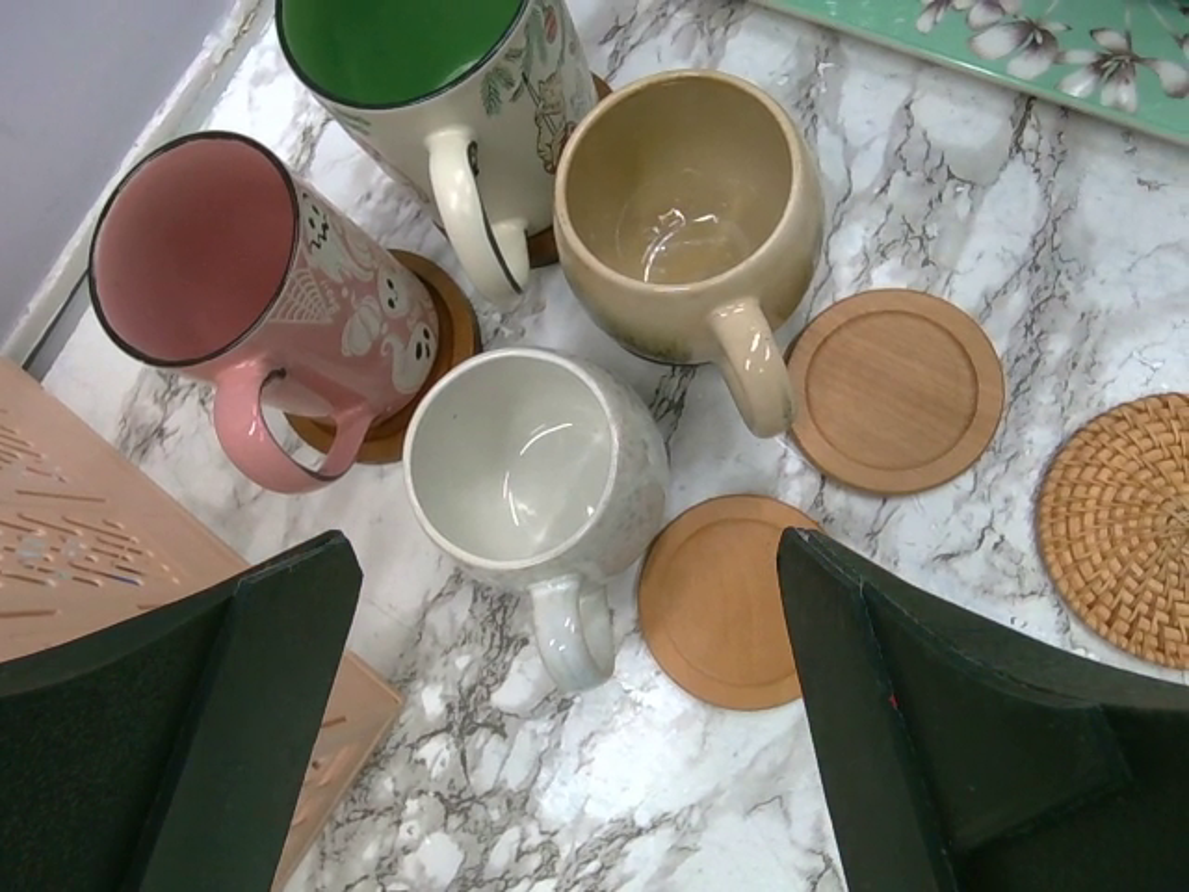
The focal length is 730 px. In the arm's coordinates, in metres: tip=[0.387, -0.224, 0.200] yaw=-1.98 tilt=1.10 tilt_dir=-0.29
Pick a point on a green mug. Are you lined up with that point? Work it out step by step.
Green mug: at (465, 93)
Spot straight below the gripper: (676, 580)
Offset right in the image ≈ -0.052 m
Offset up in the image ≈ 0.160 m
Image right, in the arm's axes = (cos(yaw), sin(yaw)) = (cos(-1.98), sin(-1.98)) = (-0.398, -0.917)
Image up, in the arm's axes = (-sin(yaw), cos(yaw)) = (0.917, -0.398)
Move = offset right × image right + offset up × image up = -0.052 × (-0.398, -0.917) + 0.160 × (0.917, -0.398) = (0.167, -0.016) m
Goal = tip + move = (0.387, -0.224) + (0.167, -0.016) = (0.554, -0.240) m
Distance to move = √(0.167² + (-0.016)²) = 0.168 m
Lined up (within 0.02 m)? 0.168 ≥ 0.02, so no
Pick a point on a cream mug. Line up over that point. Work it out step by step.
Cream mug: at (534, 456)
Spot straight below the gripper: (676, 580)
Offset right in the image ≈ -0.060 m
Offset up in the image ≈ 0.056 m
Image right, in the arm's axes = (cos(yaw), sin(yaw)) = (cos(-1.98), sin(-1.98)) = (-0.398, -0.917)
Image up, in the arm's axes = (-sin(yaw), cos(yaw)) = (0.917, -0.398)
Move = offset right × image right + offset up × image up = -0.060 × (-0.398, -0.917) + 0.056 × (0.917, -0.398) = (0.075, 0.033) m
Goal = tip + move = (0.387, -0.224) + (0.075, 0.033) = (0.462, -0.191) m
Distance to move = √(0.075² + 0.033²) = 0.082 m
Lined up to begin with (within 0.02 m)? 0.082 ≥ 0.02, so no
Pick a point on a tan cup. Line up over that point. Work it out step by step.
Tan cup: at (688, 203)
Spot straight below the gripper: (676, 580)
Offset right in the image ≈ 0.014 m
Offset up in the image ≈ 0.164 m
Image right, in the arm's axes = (cos(yaw), sin(yaw)) = (cos(-1.98), sin(-1.98)) = (-0.398, -0.917)
Image up, in the arm's axes = (-sin(yaw), cos(yaw)) = (0.917, -0.398)
Move = offset right × image right + offset up × image up = 0.014 × (-0.398, -0.917) + 0.164 × (0.917, -0.398) = (0.145, -0.078) m
Goal = tip + move = (0.387, -0.224) + (0.145, -0.078) = (0.532, -0.302) m
Distance to move = √(0.145² + (-0.078)²) = 0.165 m
Lined up to begin with (within 0.02 m)? 0.165 ≥ 0.02, so no
